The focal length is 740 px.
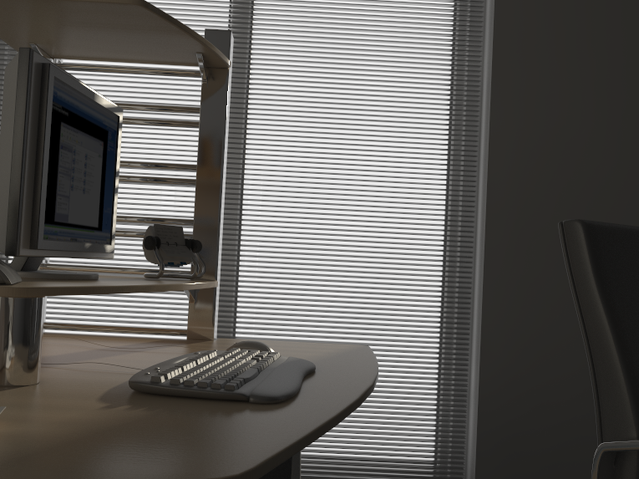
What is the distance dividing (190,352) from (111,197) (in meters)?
0.41

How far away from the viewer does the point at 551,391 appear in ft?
9.33

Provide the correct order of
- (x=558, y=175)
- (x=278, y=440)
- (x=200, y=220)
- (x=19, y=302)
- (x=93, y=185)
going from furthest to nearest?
(x=558, y=175) → (x=200, y=220) → (x=93, y=185) → (x=19, y=302) → (x=278, y=440)

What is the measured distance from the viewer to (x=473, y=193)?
3001 mm

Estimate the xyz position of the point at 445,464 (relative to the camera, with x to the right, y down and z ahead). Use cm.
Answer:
(50, 90, 298)

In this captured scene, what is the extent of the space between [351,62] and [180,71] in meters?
1.19

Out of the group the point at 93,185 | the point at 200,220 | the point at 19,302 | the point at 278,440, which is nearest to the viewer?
the point at 278,440

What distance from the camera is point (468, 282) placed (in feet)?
9.57

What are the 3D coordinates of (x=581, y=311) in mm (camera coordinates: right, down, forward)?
(435, 119, 1236)

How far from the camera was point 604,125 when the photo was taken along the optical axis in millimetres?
2883

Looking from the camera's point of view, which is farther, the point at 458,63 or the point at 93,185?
the point at 458,63

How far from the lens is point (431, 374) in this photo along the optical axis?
119 inches

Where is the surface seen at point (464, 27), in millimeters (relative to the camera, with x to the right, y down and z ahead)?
(583, -852, 2971)

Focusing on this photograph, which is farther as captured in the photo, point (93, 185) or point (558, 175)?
point (558, 175)

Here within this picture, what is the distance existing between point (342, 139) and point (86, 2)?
151cm

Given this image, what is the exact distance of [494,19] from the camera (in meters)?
2.88

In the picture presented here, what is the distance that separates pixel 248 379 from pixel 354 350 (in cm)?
70

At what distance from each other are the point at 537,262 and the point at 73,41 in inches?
73.9

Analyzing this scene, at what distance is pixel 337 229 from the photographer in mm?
2905

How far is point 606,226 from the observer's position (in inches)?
50.6

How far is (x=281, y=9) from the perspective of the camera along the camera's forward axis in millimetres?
2922

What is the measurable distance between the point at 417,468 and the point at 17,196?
2.15 metres
